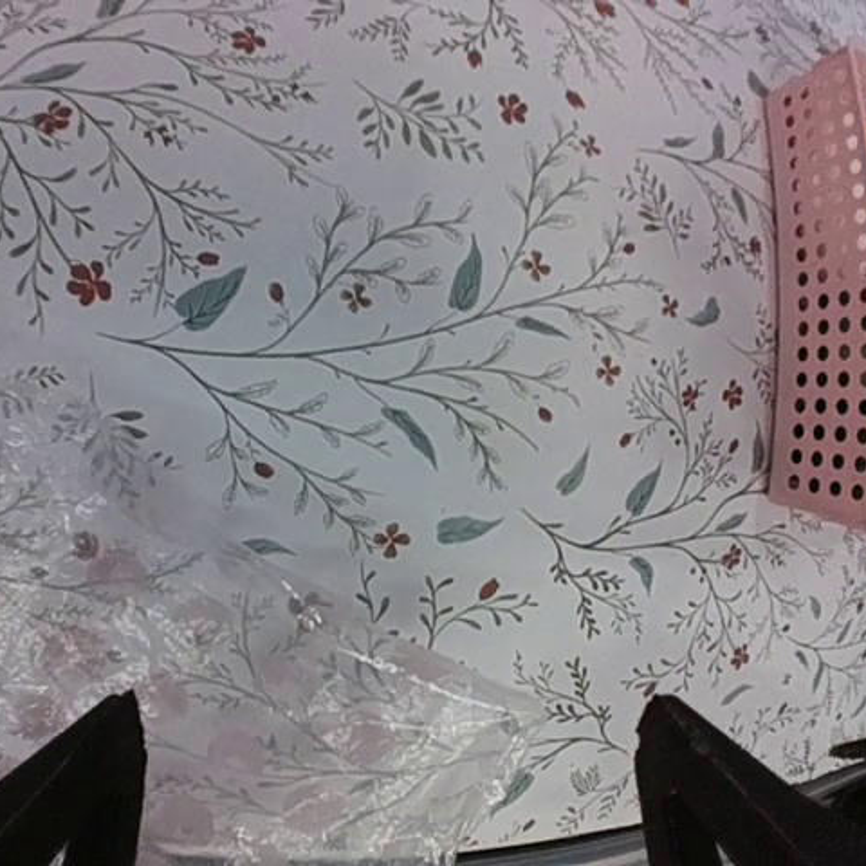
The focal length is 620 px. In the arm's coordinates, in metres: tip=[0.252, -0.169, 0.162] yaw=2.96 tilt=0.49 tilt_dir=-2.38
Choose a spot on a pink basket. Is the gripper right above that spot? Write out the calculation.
Pink basket: at (830, 365)
Where the gripper would land: (276, 532)
Error right in the image ≈ 0.288 m
Error up in the image ≈ 0.073 m
Image right, in the arm's axes = (cos(yaw), sin(yaw)) = (cos(2.96), sin(2.96)) = (-0.984, 0.181)
Image up, in the arm's axes = (-sin(yaw), cos(yaw)) = (-0.181, -0.984)
Move = error right × image right + error up × image up = 0.288 × (-0.984, 0.181) + 0.073 × (-0.181, -0.984) = (-0.297, -0.020) m
New position = tip + move = (0.252, -0.169) + (-0.297, -0.020) = (-0.045, -0.189) m
Distance to move = √((-0.297)² + (-0.020)²) = 0.298 m
Lined up (within 0.02 m)? 0.298 ≥ 0.02, so no
